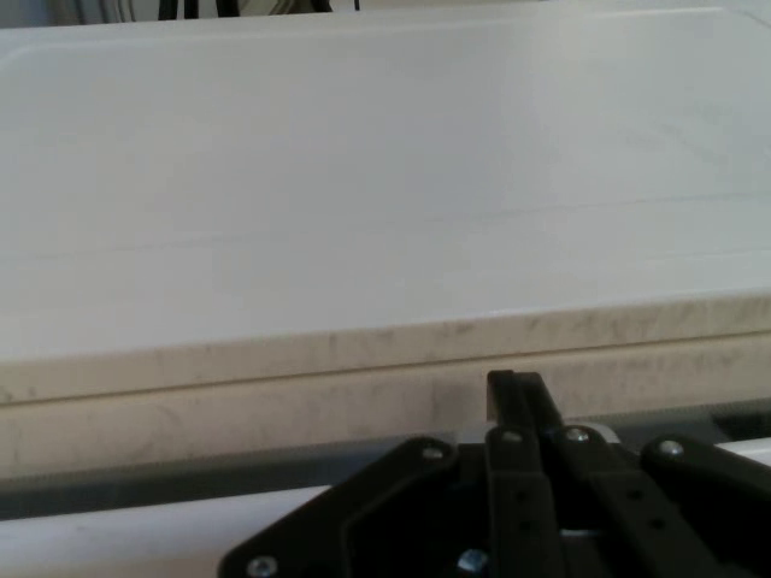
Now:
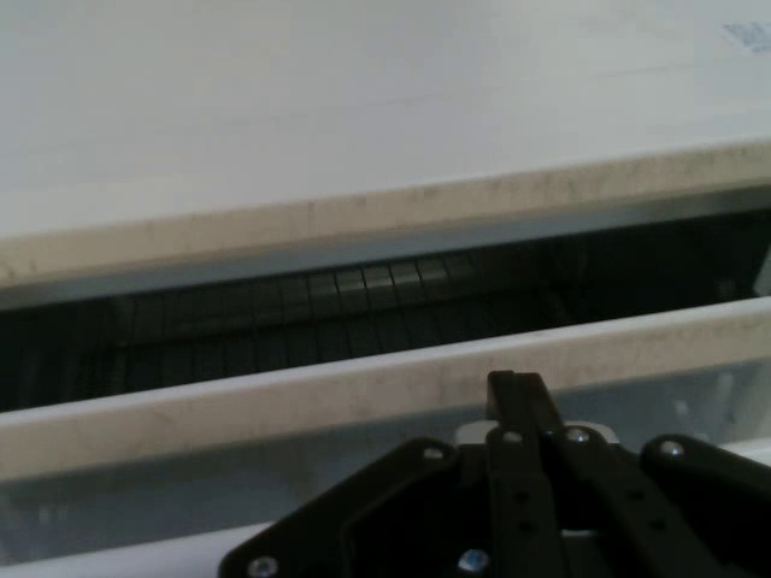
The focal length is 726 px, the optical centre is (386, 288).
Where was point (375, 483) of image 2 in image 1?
on the gripper
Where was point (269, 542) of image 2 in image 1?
on the gripper
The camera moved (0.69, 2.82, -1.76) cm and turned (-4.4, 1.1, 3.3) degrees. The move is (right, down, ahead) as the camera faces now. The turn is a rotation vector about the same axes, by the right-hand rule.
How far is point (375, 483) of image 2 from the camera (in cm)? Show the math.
In image 1: it moves with the camera, so can't triangulate
Depth by eye ≈ 12.2 cm
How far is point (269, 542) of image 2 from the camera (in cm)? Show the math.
In image 1: it moves with the camera, so can't triangulate
Depth by eye ≈ 10.6 cm
